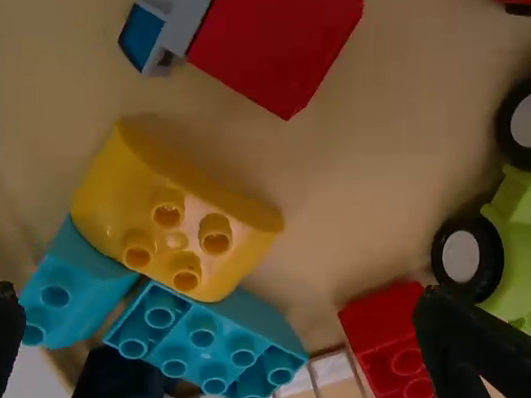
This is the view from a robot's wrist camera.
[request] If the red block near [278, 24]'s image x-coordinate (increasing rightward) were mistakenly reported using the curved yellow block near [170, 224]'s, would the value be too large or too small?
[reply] too small
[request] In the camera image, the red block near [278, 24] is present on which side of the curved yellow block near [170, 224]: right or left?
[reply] right
